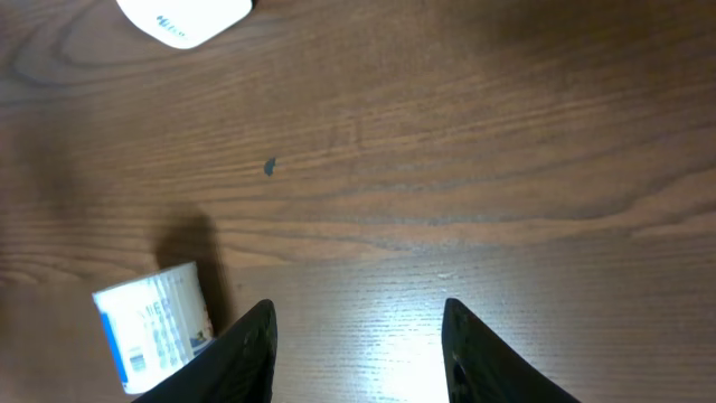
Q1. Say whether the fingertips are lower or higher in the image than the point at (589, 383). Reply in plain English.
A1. The fingertips are higher in the image.

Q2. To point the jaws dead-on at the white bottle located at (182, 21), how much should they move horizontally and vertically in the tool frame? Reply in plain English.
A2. Needs 140 mm left and 81 mm up to point at the white bottle located at (182, 21).

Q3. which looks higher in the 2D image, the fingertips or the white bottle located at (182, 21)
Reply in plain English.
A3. In the 2D image, the white bottle located at (182, 21) appears higher than the fingertips.

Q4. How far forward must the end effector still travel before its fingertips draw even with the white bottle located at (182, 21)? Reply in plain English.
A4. 250 mm more.

